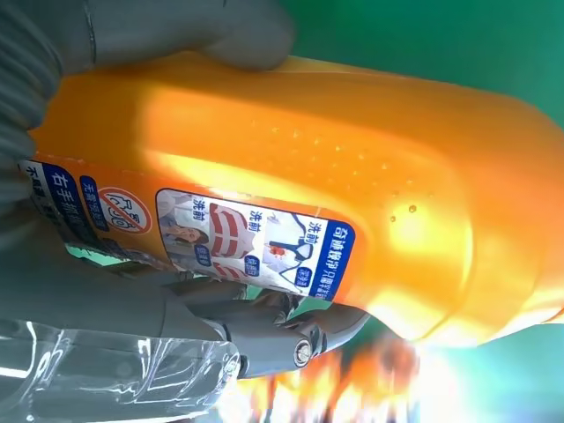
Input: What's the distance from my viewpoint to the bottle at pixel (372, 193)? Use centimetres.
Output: 9.5 centimetres
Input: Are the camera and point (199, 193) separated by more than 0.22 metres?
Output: No
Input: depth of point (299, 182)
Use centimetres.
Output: 9.6 centimetres
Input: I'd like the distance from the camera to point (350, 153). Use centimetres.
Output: 9.3 centimetres
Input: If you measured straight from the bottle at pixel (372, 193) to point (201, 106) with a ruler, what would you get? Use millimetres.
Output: 47 millimetres
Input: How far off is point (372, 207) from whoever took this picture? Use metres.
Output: 0.096 metres
